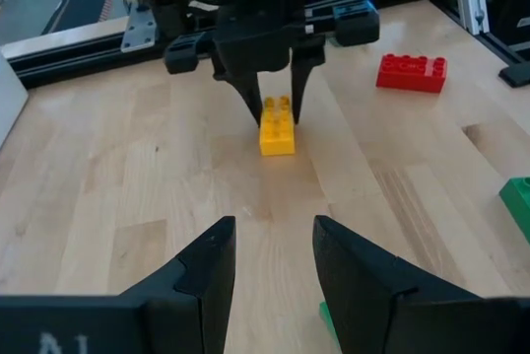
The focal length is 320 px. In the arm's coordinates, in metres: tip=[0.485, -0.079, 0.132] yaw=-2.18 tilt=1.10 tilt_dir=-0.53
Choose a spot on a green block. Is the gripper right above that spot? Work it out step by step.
Green block: at (529, 192)
Spot straight below the gripper: (291, 346)
Error right in the picture ~ 0.178 m
Error up in the picture ~ 0.085 m
Picture right, in the arm's axes = (cos(yaw), sin(yaw)) = (cos(-2.18), sin(-2.18)) = (-0.572, -0.820)
Picture up, in the arm's axes = (-sin(yaw), cos(yaw)) = (0.820, -0.572)
Move = error right * picture right + error up * picture up = 0.178 * (-0.572, -0.820) + 0.085 * (0.820, -0.572) = (-0.032, -0.195) m
Target = tip + move = (0.485, -0.079) + (-0.032, -0.195) = (0.453, -0.274) m
Distance to move = sqrt((-0.032)**2 + (-0.195)**2) = 0.198 m
Lined up (within 0.02 m)? 0.198 >= 0.02, so no
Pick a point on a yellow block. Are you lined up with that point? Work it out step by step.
Yellow block: at (277, 119)
Spot straight below the gripper: (291, 346)
Error right in the picture ~ 0.007 m, after correcting for the viewing angle (in raw pixels, the point is left of the landing spot)
Error up in the picture ~ 0.190 m
Picture right, in the arm's axes = (cos(yaw), sin(yaw)) = (cos(-2.18), sin(-2.18)) = (-0.572, -0.820)
Picture up, in the arm's axes = (-sin(yaw), cos(yaw)) = (0.820, -0.572)
Move = error right * picture right + error up * picture up = 0.007 * (-0.572, -0.820) + 0.190 * (0.820, -0.572) = (0.152, -0.114) m
Target = tip + move = (0.485, -0.079) + (0.152, -0.114) = (0.637, -0.193) m
Distance to move = sqrt(0.152**2 + (-0.114)**2) = 0.190 m
Lined up (within 0.02 m)? 0.190 >= 0.02, so no
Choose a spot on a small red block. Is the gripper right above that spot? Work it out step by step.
Small red block: at (409, 73)
Spot straight below the gripper: (291, 346)
Error right in the picture ~ 0.147 m
Error up in the picture ~ 0.243 m
Picture right, in the arm's axes = (cos(yaw), sin(yaw)) = (cos(-2.18), sin(-2.18)) = (-0.572, -0.820)
Picture up, in the arm's axes = (-sin(yaw), cos(yaw)) = (0.820, -0.572)
Move = error right * picture right + error up * picture up = 0.147 * (-0.572, -0.820) + 0.243 * (0.820, -0.572) = (0.115, -0.260) m
Target = tip + move = (0.485, -0.079) + (0.115, -0.260) = (0.600, -0.339) m
Distance to move = sqrt(0.115**2 + (-0.260)**2) = 0.284 m
Lined up (within 0.02 m)? 0.284 >= 0.02, so no
